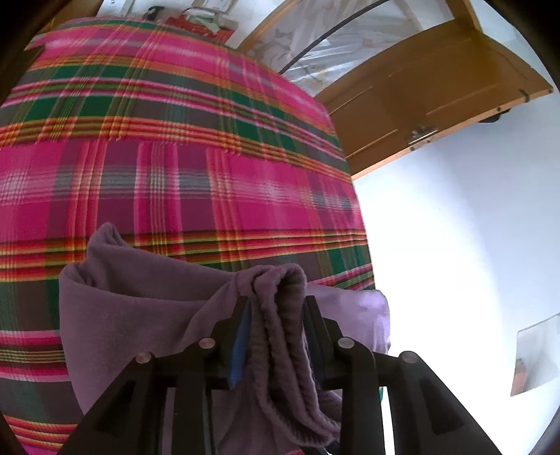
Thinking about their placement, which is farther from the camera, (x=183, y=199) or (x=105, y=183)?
(x=183, y=199)

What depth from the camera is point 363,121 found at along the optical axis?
1075 millimetres

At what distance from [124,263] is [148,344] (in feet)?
0.19

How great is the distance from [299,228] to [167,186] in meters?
0.17

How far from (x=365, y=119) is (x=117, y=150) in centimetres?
134.1

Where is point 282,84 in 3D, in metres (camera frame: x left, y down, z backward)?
(-0.013, -0.388, -0.408)

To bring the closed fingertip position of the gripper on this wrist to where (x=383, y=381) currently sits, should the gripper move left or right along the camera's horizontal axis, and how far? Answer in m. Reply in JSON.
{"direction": "right", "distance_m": 0.041}

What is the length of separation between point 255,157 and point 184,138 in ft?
0.33

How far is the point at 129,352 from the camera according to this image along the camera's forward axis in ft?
0.33

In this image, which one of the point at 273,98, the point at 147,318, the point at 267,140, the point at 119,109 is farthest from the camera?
the point at 273,98

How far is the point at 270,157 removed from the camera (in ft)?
0.94

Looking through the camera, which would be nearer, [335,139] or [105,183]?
[105,183]

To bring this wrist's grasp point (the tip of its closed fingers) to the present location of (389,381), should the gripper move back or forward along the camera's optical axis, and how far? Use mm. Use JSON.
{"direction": "back", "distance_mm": 69}

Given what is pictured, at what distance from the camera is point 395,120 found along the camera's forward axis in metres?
0.89

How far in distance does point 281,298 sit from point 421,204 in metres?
1.28

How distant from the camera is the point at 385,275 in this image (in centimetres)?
123.9

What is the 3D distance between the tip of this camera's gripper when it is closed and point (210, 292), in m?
0.06

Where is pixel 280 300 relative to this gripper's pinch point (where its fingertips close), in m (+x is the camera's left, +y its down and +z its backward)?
(-0.002, 0.003, -0.008)

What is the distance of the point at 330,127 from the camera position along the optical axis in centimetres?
49.4

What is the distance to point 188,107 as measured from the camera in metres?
0.21

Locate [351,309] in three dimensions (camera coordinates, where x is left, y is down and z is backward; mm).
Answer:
(-106, 93, -281)

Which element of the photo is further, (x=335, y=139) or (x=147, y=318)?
(x=335, y=139)

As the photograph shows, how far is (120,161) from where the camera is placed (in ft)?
0.48

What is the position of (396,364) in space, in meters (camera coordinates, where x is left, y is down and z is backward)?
(-0.048, 0.048, -0.066)

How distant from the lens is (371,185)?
131.0 centimetres

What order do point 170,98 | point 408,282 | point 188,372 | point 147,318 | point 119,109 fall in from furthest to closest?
point 408,282 > point 170,98 > point 119,109 > point 147,318 > point 188,372

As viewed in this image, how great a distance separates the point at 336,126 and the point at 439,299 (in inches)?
51.45
